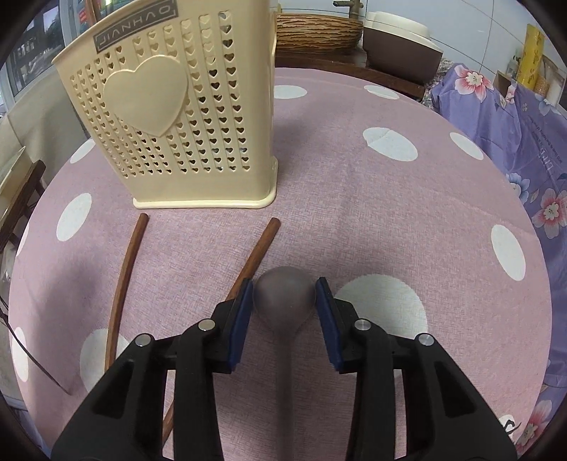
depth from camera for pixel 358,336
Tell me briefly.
Somewhere near 72 millimetres.

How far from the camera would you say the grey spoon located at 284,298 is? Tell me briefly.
Roughly 111 millimetres from the viewpoint.

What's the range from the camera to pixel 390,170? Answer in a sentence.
I'd estimate 191 millimetres.

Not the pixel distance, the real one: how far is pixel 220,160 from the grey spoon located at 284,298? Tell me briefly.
Around 90 millimetres.

